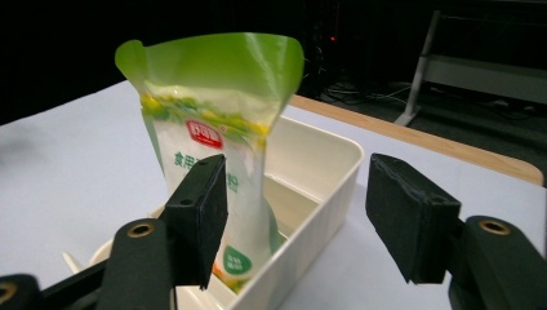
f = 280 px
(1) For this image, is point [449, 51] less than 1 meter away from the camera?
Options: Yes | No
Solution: No
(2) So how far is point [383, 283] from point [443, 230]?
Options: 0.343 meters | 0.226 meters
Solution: 0.226 meters
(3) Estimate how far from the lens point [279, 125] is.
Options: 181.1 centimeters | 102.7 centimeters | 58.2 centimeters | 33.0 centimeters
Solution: 33.0 centimeters
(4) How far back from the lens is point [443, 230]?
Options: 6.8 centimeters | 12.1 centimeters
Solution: 6.8 centimeters
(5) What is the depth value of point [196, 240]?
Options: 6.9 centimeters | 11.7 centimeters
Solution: 6.9 centimeters
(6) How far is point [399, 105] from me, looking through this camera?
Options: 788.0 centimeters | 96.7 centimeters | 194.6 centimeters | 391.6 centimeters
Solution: 194.6 centimeters
